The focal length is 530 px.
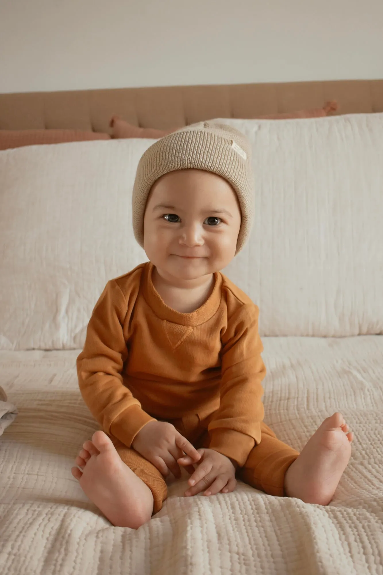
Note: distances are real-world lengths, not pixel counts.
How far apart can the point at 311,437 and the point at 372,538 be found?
19cm

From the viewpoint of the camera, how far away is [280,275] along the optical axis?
1.39 m

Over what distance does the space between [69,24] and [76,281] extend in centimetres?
117

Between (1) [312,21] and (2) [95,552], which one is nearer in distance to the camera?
(2) [95,552]

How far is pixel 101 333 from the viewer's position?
0.92 metres

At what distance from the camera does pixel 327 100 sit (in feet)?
6.33

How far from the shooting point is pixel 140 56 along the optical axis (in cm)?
200

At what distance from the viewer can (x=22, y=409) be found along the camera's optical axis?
981 mm

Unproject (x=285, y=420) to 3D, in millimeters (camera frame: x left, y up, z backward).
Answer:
(-177, -249, -987)

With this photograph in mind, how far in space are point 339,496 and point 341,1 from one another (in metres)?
1.92

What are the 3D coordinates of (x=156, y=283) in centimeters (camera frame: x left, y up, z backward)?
(6, 1, -95)

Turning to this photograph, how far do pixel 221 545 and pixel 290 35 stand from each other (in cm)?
195

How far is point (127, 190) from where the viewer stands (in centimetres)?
142

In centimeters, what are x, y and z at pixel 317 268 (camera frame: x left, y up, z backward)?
(-34, 5, -140)

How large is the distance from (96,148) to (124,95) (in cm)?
55

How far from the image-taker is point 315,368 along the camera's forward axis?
1.19 m

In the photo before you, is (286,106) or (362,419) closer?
(362,419)

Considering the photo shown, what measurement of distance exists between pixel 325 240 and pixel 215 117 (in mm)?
740

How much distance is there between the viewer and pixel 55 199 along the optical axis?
1377mm

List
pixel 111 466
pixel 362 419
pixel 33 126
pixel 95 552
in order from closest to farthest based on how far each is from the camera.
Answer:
1. pixel 95 552
2. pixel 111 466
3. pixel 362 419
4. pixel 33 126

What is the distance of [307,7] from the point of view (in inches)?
79.1

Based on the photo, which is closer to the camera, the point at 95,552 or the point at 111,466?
the point at 95,552

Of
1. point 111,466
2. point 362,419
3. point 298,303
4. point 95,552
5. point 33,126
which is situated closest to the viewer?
point 95,552
